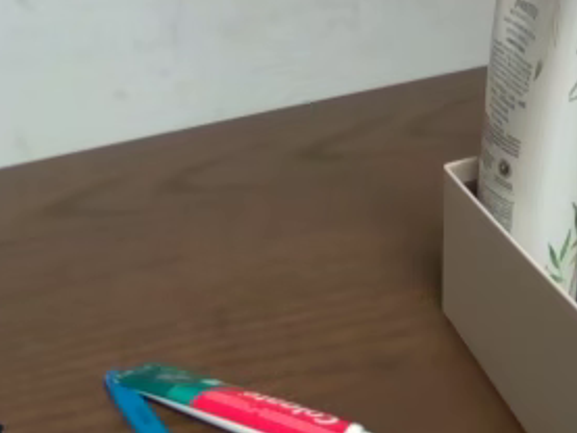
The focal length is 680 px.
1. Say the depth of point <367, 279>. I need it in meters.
0.40 m.
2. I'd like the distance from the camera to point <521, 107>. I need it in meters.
0.26 m.
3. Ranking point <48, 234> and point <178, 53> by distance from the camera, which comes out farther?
Point <178, 53>.
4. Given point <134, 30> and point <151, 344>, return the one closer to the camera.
Point <151, 344>.
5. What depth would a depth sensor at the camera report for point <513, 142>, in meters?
0.27 m.
